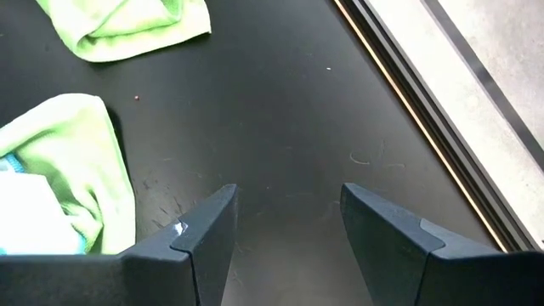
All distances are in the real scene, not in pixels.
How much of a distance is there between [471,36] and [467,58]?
0.444 feet

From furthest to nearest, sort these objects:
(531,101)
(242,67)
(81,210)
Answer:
(531,101), (242,67), (81,210)

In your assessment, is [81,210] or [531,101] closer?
[81,210]

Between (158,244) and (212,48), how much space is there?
28.7 centimetres

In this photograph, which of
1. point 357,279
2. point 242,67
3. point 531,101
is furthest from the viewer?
point 531,101

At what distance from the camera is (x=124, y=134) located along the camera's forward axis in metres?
0.28

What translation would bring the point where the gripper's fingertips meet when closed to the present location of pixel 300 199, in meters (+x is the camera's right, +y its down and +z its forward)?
(0.020, 0.029, 0.175)

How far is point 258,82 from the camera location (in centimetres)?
30.7

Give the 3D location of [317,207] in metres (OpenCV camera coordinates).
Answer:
(0.048, 0.056, 0.285)

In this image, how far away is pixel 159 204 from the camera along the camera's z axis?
0.27 meters

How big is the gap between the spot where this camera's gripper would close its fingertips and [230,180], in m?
0.18

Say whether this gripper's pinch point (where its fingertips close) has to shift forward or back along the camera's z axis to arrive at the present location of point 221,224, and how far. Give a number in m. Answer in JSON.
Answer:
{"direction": "back", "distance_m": 0.029}

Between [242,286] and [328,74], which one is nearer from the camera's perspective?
[242,286]

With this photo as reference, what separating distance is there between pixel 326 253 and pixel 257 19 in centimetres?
27.2

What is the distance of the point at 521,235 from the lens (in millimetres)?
293

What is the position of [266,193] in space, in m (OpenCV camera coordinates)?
(-0.004, 0.041, 0.282)

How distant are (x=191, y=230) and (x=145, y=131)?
0.24 m

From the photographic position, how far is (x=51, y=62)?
287mm

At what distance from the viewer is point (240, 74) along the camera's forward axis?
307 millimetres

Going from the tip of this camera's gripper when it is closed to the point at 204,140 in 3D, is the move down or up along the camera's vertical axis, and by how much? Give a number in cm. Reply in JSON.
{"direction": "up", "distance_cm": 3.2}

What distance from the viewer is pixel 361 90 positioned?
0.32 m

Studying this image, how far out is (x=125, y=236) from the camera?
0.25m

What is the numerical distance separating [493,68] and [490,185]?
1.47m

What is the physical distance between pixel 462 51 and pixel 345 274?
155.7 cm

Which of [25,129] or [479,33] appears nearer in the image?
[25,129]

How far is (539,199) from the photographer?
49.40 inches

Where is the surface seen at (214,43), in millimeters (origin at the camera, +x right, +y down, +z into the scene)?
(-63, -124, 311)
